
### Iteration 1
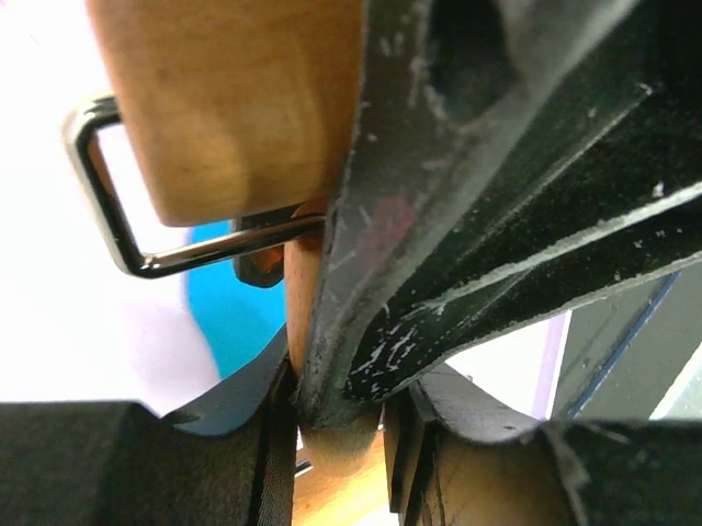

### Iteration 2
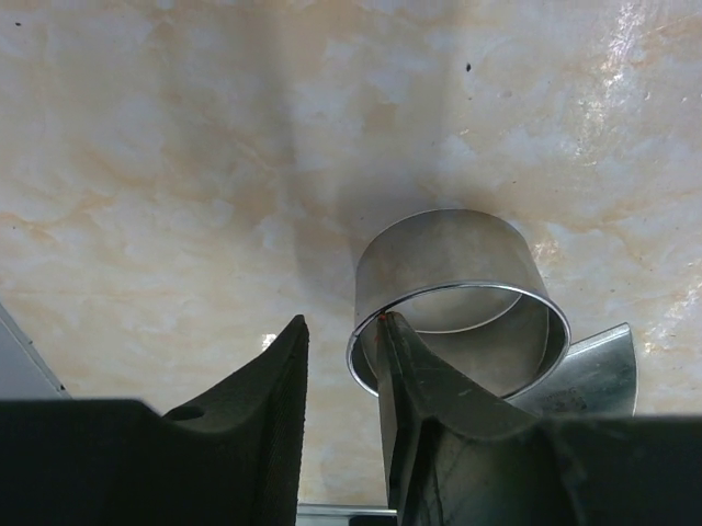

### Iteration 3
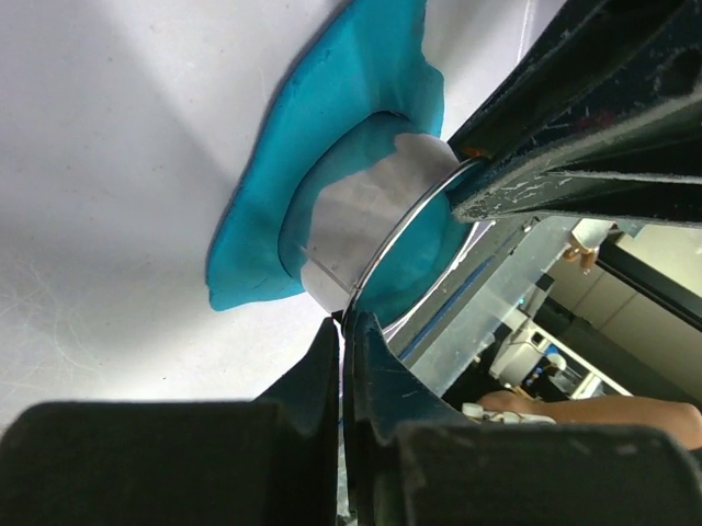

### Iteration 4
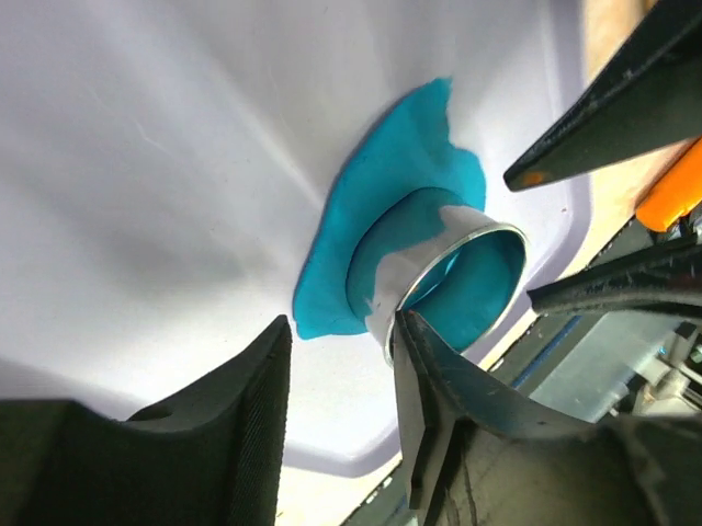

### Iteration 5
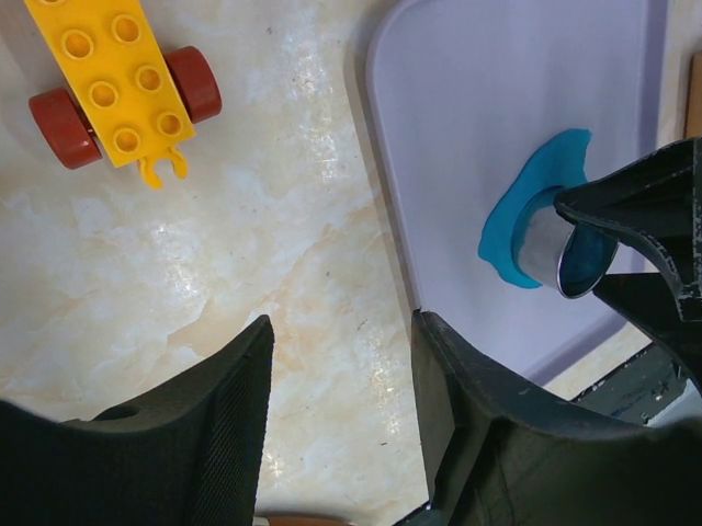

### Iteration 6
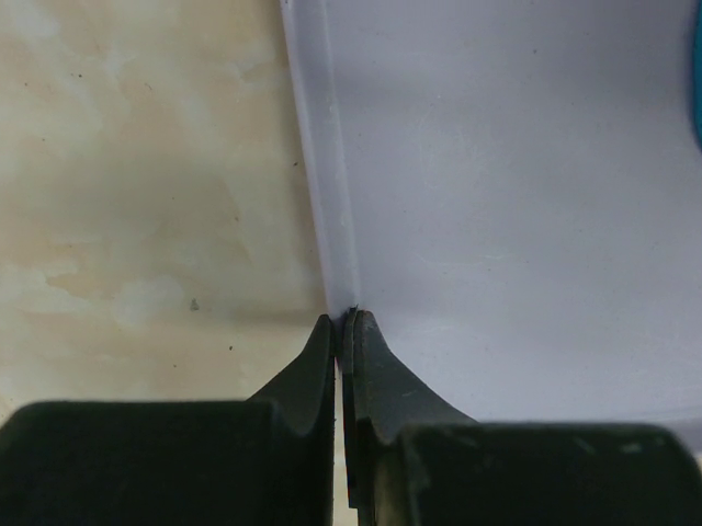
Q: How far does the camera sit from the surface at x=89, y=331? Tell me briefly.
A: 15.5 cm.
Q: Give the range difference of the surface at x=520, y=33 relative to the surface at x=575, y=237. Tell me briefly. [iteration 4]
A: Close to -13.0 cm.
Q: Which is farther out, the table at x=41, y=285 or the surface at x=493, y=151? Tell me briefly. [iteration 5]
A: The surface at x=493, y=151.
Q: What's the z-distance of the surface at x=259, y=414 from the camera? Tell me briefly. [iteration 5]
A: Approximately 11.5 cm.
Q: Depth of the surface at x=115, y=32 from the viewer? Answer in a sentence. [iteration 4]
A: Its depth is about 10.1 cm.
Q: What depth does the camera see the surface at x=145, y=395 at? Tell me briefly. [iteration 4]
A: Close to 16.3 cm.
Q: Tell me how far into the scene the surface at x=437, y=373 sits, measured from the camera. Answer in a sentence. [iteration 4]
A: I'd say 10.0 cm.
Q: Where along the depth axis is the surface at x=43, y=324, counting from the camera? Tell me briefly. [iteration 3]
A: Approximately 9.9 cm.
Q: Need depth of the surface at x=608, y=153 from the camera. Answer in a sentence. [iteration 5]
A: I'd say 34.1 cm.
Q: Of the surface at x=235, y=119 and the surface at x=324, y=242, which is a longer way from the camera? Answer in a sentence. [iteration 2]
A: The surface at x=324, y=242 is deeper.
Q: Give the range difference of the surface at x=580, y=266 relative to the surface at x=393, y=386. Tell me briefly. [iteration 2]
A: Roughly 5.5 cm farther from the camera.
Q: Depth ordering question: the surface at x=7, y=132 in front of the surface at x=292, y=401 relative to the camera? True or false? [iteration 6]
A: False
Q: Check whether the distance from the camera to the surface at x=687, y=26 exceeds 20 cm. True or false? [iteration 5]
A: True
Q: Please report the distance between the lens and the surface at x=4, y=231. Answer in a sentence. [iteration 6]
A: The depth is 14.2 cm.
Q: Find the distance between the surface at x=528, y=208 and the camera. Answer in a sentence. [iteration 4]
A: It's roughly 25.9 cm from the lens.
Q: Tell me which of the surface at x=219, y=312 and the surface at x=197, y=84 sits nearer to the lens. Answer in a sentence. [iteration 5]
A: The surface at x=197, y=84 is nearer the lens.
